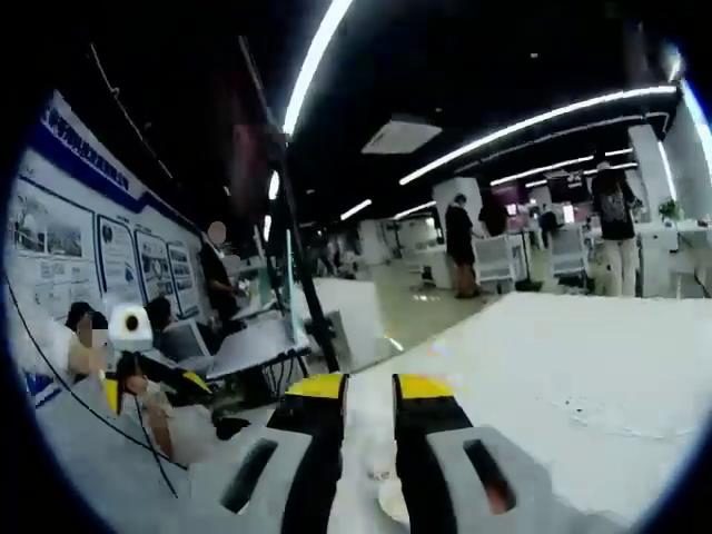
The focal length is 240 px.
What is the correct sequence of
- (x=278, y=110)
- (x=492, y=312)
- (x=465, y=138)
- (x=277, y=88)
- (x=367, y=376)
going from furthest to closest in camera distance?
(x=465, y=138) > (x=278, y=110) > (x=277, y=88) > (x=492, y=312) > (x=367, y=376)

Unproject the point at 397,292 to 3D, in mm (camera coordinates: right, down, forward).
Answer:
(658, 444, 5015)

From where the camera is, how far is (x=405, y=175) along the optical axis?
199.59 inches

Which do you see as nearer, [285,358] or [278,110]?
[285,358]

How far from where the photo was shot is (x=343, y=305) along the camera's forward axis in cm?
203.6

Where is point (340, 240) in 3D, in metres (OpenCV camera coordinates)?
(-0.601, -0.704, 5.380)

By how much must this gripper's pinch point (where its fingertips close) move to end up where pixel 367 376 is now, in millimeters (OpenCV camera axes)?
(-10, 226, 458)

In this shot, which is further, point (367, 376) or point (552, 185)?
point (552, 185)

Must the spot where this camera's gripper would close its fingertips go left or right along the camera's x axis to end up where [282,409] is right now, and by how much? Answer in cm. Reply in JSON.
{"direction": "left", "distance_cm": 4.4}

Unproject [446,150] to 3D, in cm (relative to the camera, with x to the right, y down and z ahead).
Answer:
(155.2, -235.6, 397.6)

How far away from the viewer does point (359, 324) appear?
6.841 ft

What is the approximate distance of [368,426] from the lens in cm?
38.4

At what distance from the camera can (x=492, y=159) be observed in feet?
15.38

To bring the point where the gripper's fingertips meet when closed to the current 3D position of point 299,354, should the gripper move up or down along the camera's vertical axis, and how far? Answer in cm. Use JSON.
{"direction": "down", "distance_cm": 13.4}

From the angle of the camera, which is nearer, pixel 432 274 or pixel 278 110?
pixel 278 110

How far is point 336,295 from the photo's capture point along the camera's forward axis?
2.03 metres

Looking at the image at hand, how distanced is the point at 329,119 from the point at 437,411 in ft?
10.64

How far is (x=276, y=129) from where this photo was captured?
0.34 m

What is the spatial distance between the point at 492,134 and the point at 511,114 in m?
0.57

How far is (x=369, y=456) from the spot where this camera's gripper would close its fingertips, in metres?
0.31

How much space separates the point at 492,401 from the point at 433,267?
414.7 cm

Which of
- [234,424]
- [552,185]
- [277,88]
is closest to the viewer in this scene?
[234,424]

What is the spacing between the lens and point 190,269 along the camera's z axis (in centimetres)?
350.7

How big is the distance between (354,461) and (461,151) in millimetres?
4701

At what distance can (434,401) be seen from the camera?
81 millimetres

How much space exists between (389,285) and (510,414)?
16.905ft

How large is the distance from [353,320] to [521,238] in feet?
8.94
